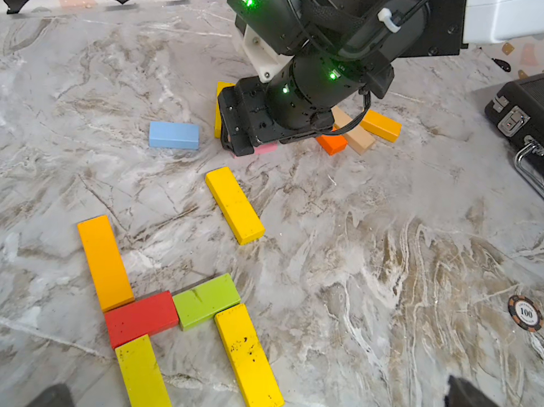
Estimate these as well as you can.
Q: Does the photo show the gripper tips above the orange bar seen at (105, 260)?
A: no
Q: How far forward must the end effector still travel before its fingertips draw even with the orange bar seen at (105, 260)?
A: 22.9 centimeters
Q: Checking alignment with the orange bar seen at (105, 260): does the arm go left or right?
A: left
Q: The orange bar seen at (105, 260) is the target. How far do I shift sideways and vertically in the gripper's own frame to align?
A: 14.7 centimeters to the left and 13.1 centimeters down
